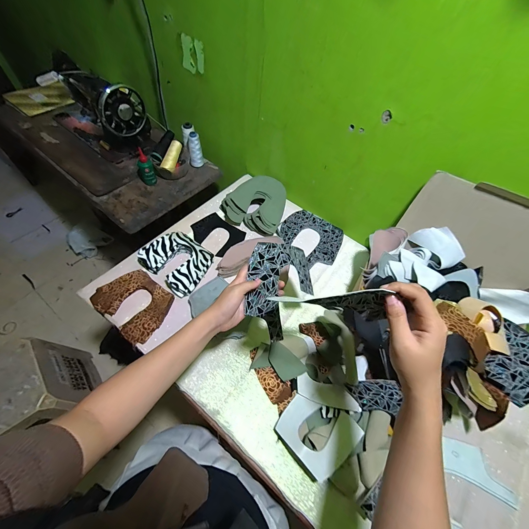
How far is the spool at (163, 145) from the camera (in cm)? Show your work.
Edges: (171, 131), (153, 164)
Real size ≈ 12.4 cm
Size in pixels = √((171 − 153)² + (164 − 131)²) = 38 px
Focal length ≈ 250 px
Distance from the camera = focal length × real size ÷ size in pixels = 250 × 12.4 ÷ 38 = 81.6 cm
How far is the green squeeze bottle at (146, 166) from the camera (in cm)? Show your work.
Edges: (139, 147), (152, 186)
Real size ≈ 12.8 cm
Size in pixels = √((152 − 139)² + (186 − 147)²) = 41 px
Distance from the camera = focal length × real size ÷ size in pixels = 250 × 12.8 ÷ 41 = 78.0 cm
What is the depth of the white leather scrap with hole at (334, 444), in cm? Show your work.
Edges: (286, 407), (346, 459)
Real size ≈ 15.1 cm
Size in pixels = √((346 − 286)² + (459 − 407)²) = 79 px
Distance from the camera = focal length × real size ÷ size in pixels = 250 × 15.1 ÷ 79 = 47.8 cm
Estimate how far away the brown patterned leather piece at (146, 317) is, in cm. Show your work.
Edges: (97, 288), (149, 338)
Real size ≈ 17.1 cm
Size in pixels = √((149 − 97)² + (338 − 288)²) = 72 px
Distance from the camera = focal length × real size ÷ size in pixels = 250 × 17.1 ÷ 72 = 59.4 cm
